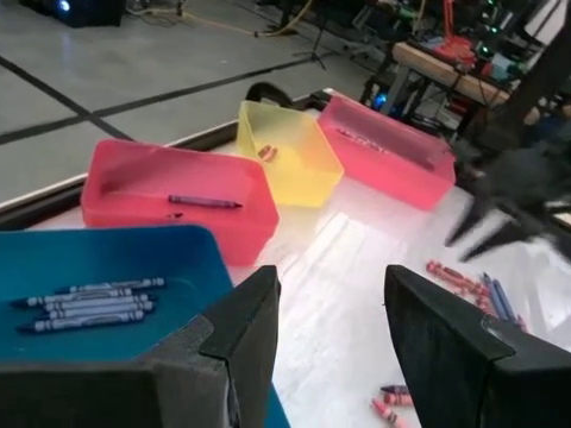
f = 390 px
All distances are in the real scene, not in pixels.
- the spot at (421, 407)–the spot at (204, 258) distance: 30 cm
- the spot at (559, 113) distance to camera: 187 cm
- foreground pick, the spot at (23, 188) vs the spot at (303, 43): the spot at (23, 188)
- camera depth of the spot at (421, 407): 8 cm
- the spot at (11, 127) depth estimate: 157 cm
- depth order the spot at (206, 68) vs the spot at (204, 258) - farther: the spot at (206, 68)
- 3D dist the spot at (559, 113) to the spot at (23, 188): 237 cm
